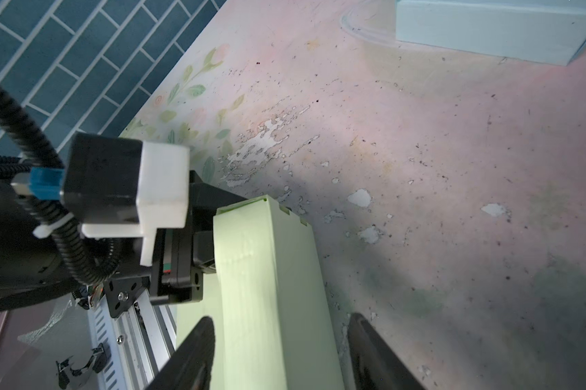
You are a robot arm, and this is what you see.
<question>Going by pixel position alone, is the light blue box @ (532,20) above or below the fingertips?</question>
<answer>above</answer>
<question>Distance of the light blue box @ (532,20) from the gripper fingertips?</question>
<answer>287 mm</answer>
